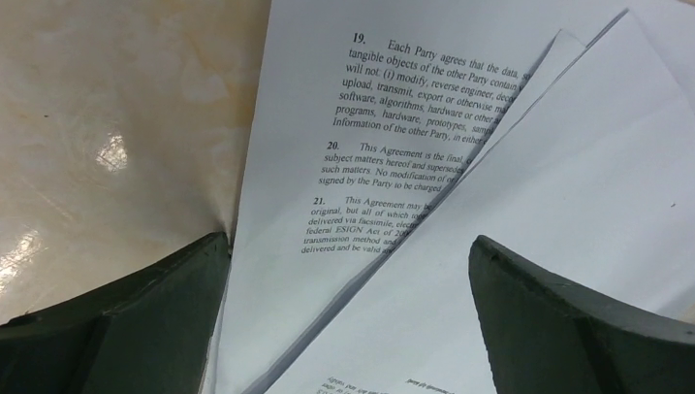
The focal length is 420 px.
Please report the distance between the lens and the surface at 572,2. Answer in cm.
roughly 13.6 centimetres
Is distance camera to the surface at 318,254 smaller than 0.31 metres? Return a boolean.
true
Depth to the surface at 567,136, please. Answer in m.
roughly 0.165 metres
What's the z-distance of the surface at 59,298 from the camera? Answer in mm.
roughly 147 millimetres
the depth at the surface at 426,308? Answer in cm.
roughly 19.7 centimetres
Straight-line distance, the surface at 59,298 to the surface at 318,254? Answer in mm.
roughly 93 millimetres
